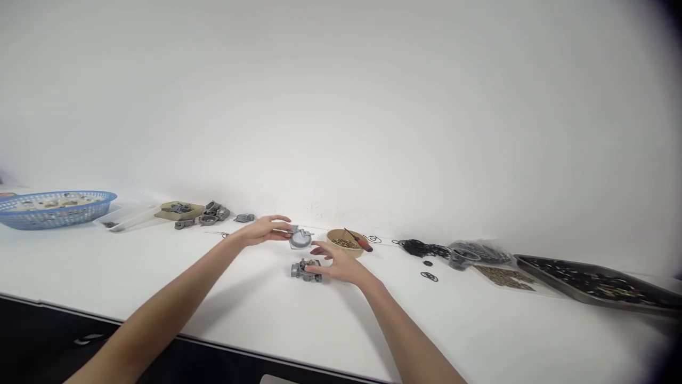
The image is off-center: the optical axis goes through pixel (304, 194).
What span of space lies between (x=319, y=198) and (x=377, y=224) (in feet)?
0.924

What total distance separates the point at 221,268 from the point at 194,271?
0.154ft

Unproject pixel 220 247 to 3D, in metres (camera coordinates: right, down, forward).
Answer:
(-0.165, 0.139, 0.327)

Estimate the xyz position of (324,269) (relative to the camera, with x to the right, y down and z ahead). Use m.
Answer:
(0.045, 0.215, 0.361)

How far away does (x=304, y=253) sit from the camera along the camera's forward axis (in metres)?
0.561

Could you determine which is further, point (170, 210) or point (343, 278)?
point (170, 210)

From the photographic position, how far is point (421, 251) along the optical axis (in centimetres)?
59.4

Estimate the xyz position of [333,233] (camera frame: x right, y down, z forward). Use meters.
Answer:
(0.115, 0.204, 0.655)

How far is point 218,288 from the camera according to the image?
1.265ft

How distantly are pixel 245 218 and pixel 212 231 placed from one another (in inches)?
5.72

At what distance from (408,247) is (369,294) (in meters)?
0.406

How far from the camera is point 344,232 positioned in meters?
0.657

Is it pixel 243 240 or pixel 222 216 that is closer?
pixel 243 240

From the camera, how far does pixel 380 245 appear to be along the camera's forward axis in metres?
0.646

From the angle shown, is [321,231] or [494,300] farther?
[321,231]

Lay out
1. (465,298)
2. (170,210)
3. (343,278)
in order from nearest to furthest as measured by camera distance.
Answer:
(343,278) < (465,298) < (170,210)

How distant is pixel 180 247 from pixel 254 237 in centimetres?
40.6

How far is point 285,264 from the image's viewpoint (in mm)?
480

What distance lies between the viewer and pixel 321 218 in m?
0.717

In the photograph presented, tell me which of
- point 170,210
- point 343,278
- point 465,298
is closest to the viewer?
point 343,278

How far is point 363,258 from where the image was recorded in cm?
55.7

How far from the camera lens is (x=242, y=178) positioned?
3.563 feet

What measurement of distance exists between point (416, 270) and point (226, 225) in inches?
27.90
